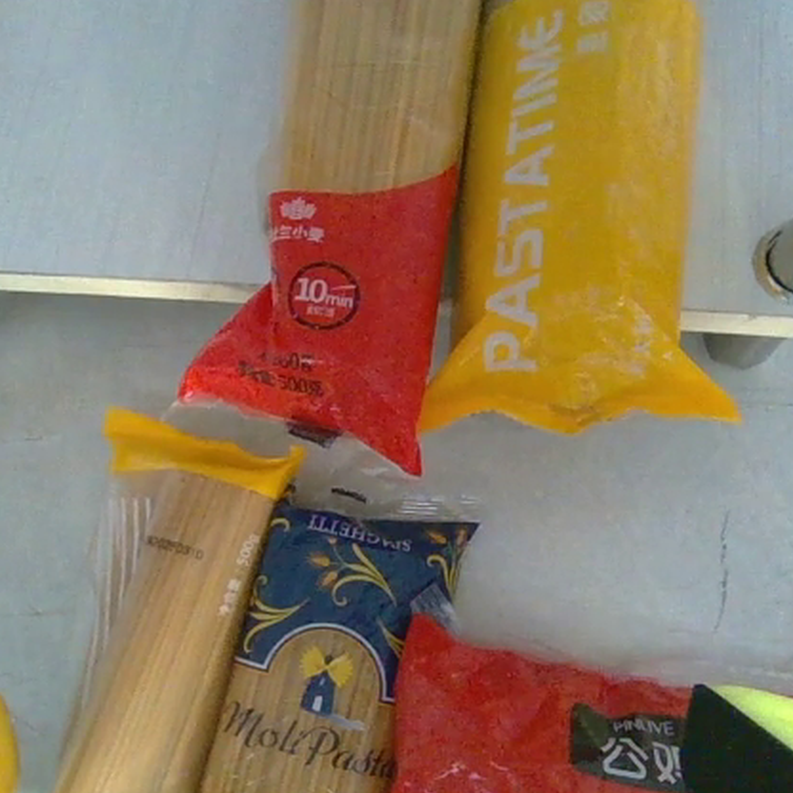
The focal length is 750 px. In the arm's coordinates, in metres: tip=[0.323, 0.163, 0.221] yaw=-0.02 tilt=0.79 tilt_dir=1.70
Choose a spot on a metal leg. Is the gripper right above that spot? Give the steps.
Metal leg: pixel (729, 349)
Going straight down, the gripper lands at: (419, 706)
Gap right in the picture: about 0.126 m
Gap up in the picture: about 0.134 m
Picture right, in the arm's axes = (cos(yaw), sin(yaw)) = (cos(-0.02), sin(-0.02)) = (1.000, -0.020)
Picture up, in the arm's axes = (-sin(yaw), cos(yaw)) = (0.020, 1.000)
Move = gap right * picture right + gap up * picture up = 0.126 * (1.000, -0.020) + 0.134 * (0.020, 1.000) = (0.129, 0.131) m
New position = tip + move = (0.323, 0.163) + (0.129, 0.131) = (0.452, 0.294) m
Length of the move = sqrt(0.129^2 + 0.131^2) = 0.184 m
Lined up (within 0.02 m)? 0.184 >= 0.02, so no
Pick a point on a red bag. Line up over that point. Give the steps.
Red bag: pixel (538, 788)
Going straight down, the gripper lands at: (419, 706)
Gap right in the picture: about 0.036 m
Gap up in the picture: about -0.024 m
Picture right, in the arm's axes = (cos(yaw), sin(yaw)) = (cos(-0.02), sin(-0.02)) = (1.000, -0.020)
Picture up, in the arm's axes = (-sin(yaw), cos(yaw)) = (0.020, 1.000)
Move = gap right * picture right + gap up * picture up = 0.036 * (1.000, -0.020) + (-0.024) * (0.020, 1.000) = (0.036, -0.025) m
New position = tip + move = (0.323, 0.163) + (0.036, -0.025) = (0.359, 0.138) m
Length of the move = sqrt(0.036^2 + (-0.025)^2) = 0.044 m
Lined up before moving (within 0.02 m)? 0.044 >= 0.02, so no
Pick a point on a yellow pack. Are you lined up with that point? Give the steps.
Yellow pack: pixel (584, 105)
Going straight down, the gripper lands at: (419, 706)
Gap right in the picture: about 0.061 m
Gap up in the picture: about 0.175 m
Picture right, in the arm's axes = (cos(yaw), sin(yaw)) = (cos(-0.02), sin(-0.02)) = (1.000, -0.020)
Picture up, in the arm's axes = (-sin(yaw), cos(yaw)) = (0.020, 1.000)
Move = gap right * picture right + gap up * picture up = 0.061 * (1.000, -0.020) + 0.175 * (0.020, 1.000) = (0.065, 0.174) m
New position = tip + move = (0.323, 0.163) + (0.065, 0.174) = (0.388, 0.337) m
Length of the move = sqrt(0.065^2 + 0.174^2) = 0.186 m
Lined up (within 0.02 m)? 0.186 >= 0.02, so no
